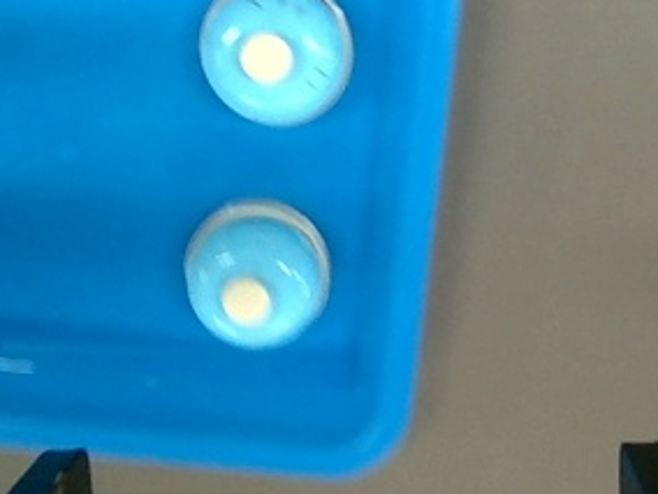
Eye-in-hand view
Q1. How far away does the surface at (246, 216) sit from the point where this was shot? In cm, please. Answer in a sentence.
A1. Relative to the camera, the surface at (246, 216) sits at a depth of 39.9 centimeters.

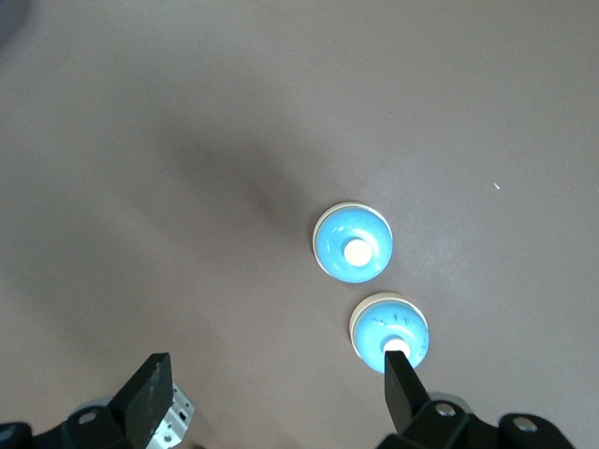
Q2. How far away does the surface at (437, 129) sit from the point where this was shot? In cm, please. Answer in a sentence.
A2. Relative to the camera, the surface at (437, 129) sits at a depth of 28.4 centimeters.

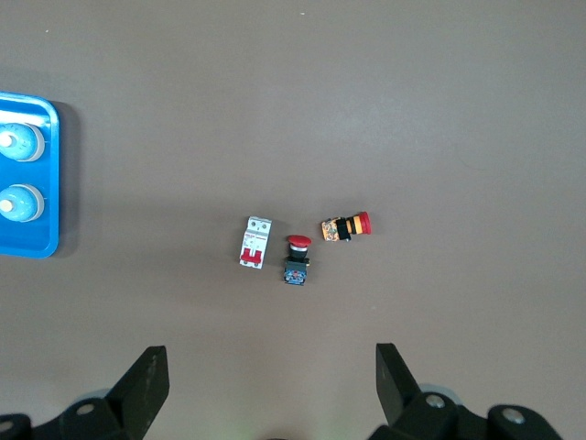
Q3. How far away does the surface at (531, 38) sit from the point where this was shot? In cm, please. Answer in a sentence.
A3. Relative to the camera, the surface at (531, 38) sits at a depth of 53.5 centimeters.

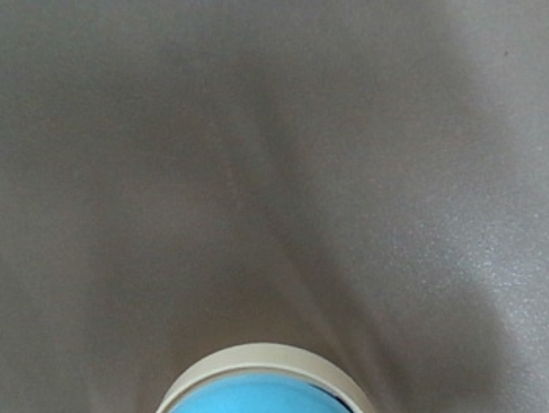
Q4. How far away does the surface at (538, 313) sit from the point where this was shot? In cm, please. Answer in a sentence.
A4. Relative to the camera, the surface at (538, 313) sits at a depth of 14.6 centimeters.

